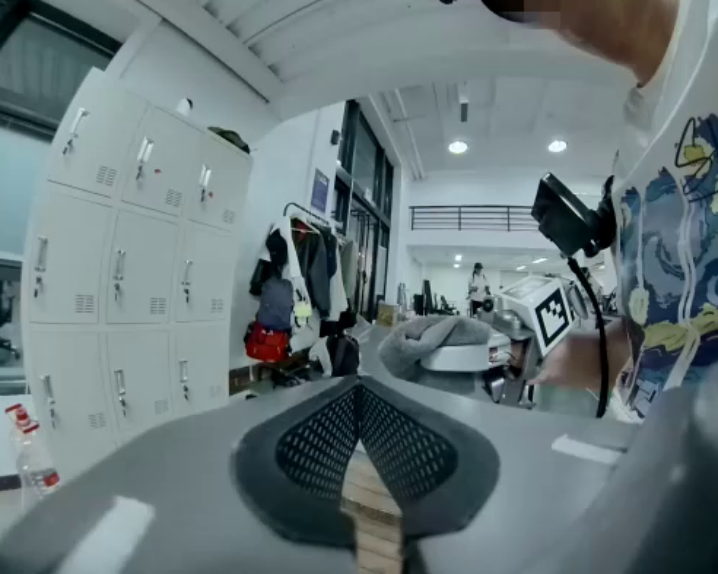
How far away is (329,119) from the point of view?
2400 millimetres

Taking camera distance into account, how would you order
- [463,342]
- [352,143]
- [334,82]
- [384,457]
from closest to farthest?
1. [384,457]
2. [463,342]
3. [334,82]
4. [352,143]

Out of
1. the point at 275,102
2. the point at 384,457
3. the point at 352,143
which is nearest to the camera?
the point at 384,457

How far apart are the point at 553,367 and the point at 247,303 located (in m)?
1.794

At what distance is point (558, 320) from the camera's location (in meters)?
0.226

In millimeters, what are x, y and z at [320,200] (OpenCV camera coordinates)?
(-454, -1007, 2438)

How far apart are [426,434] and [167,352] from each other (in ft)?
3.584

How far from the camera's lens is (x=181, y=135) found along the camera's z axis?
66.4 cm

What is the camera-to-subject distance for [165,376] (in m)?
0.731

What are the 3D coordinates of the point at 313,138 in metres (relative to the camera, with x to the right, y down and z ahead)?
(-0.530, -1.700, 2.177)

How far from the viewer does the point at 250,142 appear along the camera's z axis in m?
1.462

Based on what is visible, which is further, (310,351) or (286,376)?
(310,351)

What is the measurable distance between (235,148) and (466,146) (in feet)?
19.522

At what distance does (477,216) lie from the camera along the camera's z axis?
540.1 centimetres

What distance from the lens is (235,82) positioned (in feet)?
3.870

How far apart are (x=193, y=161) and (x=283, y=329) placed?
114.5 centimetres

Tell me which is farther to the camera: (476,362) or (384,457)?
(476,362)

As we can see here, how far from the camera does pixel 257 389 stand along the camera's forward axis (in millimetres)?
1642

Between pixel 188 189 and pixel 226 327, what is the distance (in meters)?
0.688

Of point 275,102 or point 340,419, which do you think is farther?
point 275,102

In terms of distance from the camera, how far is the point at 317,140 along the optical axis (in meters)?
2.264

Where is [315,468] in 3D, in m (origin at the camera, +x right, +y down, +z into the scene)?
(-0.017, 0.073, 0.075)

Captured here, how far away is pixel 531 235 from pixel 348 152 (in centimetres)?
485.2
